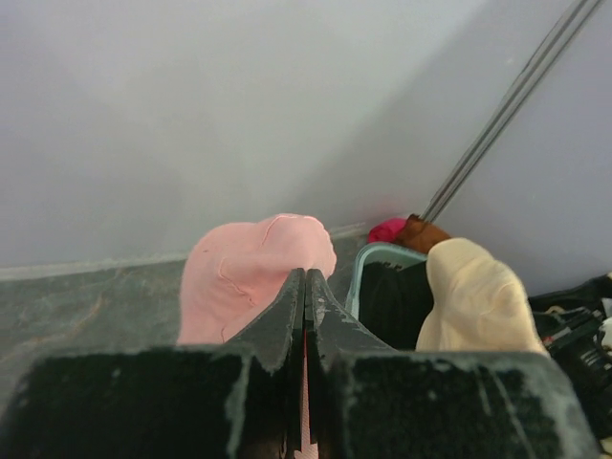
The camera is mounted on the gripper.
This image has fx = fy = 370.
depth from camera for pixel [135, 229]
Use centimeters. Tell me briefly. From the lens, pixel [135, 229] is about 62.9 cm away.
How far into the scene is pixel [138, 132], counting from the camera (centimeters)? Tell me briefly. The camera sees pixel [138, 132] at a depth of 49.6 cm.
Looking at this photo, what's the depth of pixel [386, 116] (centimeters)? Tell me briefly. Pixel [386, 116] is at a depth of 65.2 cm.
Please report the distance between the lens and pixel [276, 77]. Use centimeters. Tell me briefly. Pixel [276, 77] appears at a camera distance of 51.0 cm.
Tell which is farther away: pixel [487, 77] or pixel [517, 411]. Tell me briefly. In this photo, of pixel [487, 77] and pixel [517, 411], the more distant one is pixel [487, 77].
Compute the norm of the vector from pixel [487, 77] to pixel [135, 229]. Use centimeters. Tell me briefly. Straight-line distance, pixel [487, 77] to pixel [135, 229]: 68.8 cm.
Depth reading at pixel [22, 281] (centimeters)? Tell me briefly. The estimated depth of pixel [22, 281] from the camera is 60.5 cm.
